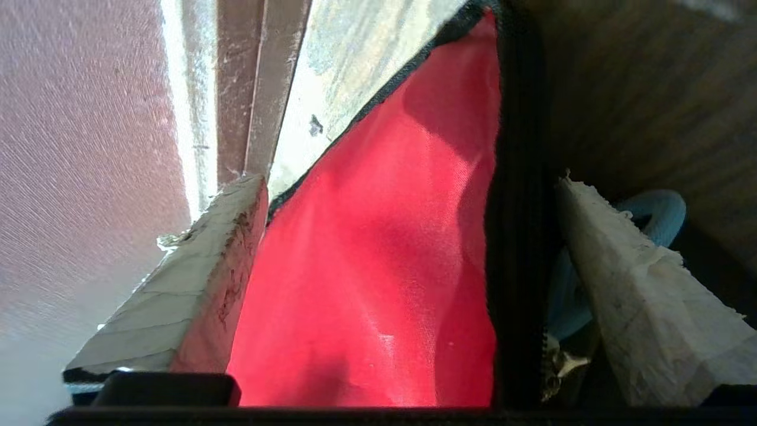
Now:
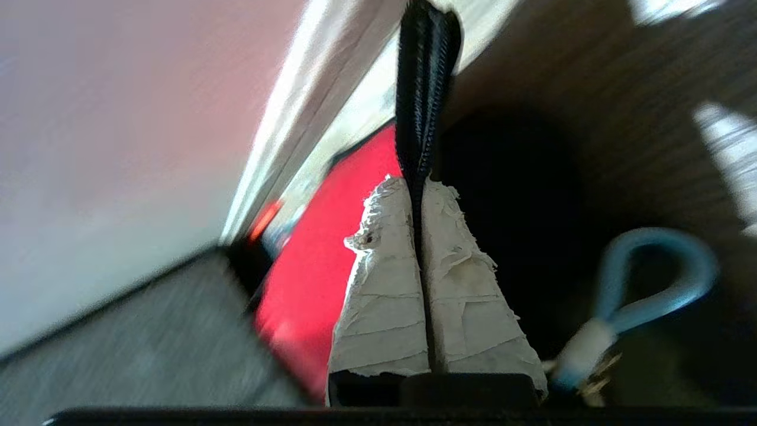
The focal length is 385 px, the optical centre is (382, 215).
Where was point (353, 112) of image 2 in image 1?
[291, 141]
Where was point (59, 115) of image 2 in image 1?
out of view
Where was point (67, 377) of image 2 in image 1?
out of view
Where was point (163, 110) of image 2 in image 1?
[38, 186]
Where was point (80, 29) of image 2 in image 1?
out of view
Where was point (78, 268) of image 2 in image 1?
[36, 367]
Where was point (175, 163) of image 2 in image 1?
[98, 238]
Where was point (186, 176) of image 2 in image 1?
[123, 247]
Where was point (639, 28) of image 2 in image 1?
out of view
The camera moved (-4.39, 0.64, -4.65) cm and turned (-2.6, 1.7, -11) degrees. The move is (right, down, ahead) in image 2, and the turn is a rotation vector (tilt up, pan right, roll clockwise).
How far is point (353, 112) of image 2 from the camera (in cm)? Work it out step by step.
Match in image 1: (291, 141)
Lens distortion: small
Without the rotation = (291, 141) rotated by (2.6, -1.7, 11) degrees = (296, 105)
Parallax in x = 296 − 353 = -57 px
Pixels from centre = 296 − 382 = -86 px
Depth = (focal length × move right − pixels from centre × move ahead) ÷ parallax = (385 × (-4.39) − (-86) × (-4.65)) ÷ (-57) = (-1690.15 − 399.9) ÷ (-57) = -2090.05 ÷ (-57) = 36.7 cm
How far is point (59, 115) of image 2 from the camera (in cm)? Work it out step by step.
Match in image 1: out of view, so can't triangulate
Depth ≈ 19.5 cm
